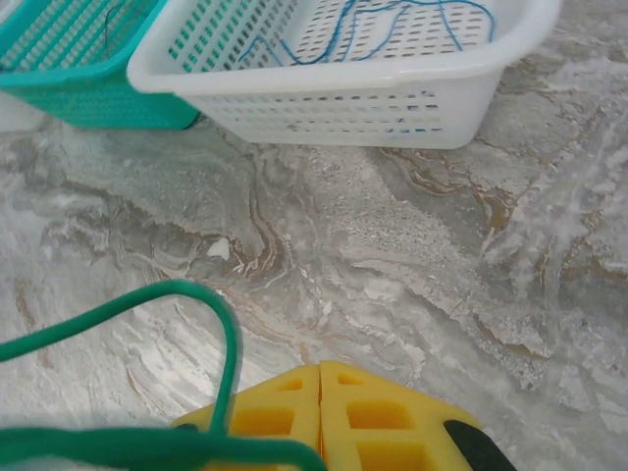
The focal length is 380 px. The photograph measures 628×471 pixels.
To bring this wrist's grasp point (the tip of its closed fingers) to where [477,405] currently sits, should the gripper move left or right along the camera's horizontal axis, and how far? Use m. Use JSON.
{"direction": "right", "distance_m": 0.081}

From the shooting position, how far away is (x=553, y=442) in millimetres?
175

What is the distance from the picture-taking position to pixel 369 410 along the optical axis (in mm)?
71

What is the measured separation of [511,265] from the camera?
219 mm

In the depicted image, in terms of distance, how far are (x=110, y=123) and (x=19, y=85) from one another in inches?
3.60

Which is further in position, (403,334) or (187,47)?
(187,47)

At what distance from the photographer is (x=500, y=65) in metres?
0.160

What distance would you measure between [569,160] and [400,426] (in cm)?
23.4

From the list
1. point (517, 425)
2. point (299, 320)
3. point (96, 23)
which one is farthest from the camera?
point (96, 23)

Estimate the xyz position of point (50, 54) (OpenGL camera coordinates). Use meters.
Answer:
(-0.310, 0.213, -0.444)

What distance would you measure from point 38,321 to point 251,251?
0.677ft

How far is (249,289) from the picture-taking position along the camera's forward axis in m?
0.271

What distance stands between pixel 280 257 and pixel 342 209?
5.7 cm

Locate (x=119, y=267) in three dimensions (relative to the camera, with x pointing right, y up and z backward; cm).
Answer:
(-16.8, -2.7, -32.7)

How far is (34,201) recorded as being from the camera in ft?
1.384

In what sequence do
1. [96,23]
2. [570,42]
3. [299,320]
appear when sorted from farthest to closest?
[96,23]
[570,42]
[299,320]

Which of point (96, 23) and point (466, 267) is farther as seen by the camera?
point (96, 23)

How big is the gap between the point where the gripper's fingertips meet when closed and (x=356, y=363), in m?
0.136

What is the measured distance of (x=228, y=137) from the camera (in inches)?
14.17

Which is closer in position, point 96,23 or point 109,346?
point 109,346

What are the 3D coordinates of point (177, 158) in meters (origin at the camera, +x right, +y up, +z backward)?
(-0.134, 0.075, -0.371)

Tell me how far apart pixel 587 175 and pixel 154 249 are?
0.317m

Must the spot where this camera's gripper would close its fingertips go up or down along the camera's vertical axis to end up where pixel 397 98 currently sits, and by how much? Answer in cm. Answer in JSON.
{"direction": "up", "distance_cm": 11.0}

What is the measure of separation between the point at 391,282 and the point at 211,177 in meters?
0.191

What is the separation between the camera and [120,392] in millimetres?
267

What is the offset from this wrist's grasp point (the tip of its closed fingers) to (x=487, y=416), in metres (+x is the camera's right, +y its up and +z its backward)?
(0.084, -0.054, -0.095)

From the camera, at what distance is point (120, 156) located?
0.406 meters
